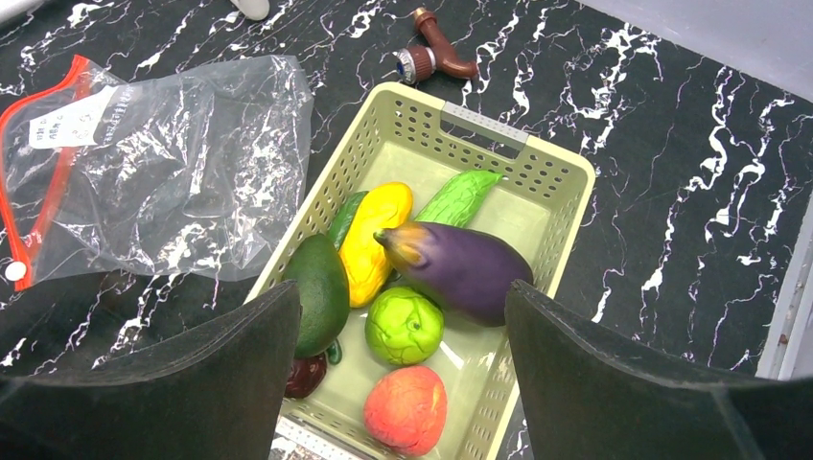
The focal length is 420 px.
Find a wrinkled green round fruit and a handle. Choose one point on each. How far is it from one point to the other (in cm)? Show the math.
Wrinkled green round fruit: pixel (405, 318), depth ≈ 32.4 cm
Handle: pixel (455, 114), depth ≈ 36.7 cm
Gap across the image ≈ 17.7 cm
Depth gap = 36.7 − 32.4 = 4.3 cm
Distance = √(gap across the image² + depth gap²) = √(17.7² + 4.3²) = 18.2 cm
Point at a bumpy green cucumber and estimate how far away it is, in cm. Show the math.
Position in the image: (452, 206)
Edges: (444, 185), (476, 213)
Size in the image = √((476 − 444)² + (213 − 185)²) = 43 px
Physical size ≈ 3.9 cm
Distance from the camera = focal length × physical size ÷ size in the image = 420 × 3.9 ÷ 43 = 38.1 cm
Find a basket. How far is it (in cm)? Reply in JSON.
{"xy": [396, 148], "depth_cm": 44.4}
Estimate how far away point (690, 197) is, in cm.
43.5
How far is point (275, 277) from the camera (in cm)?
32.7
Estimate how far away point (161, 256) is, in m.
0.389
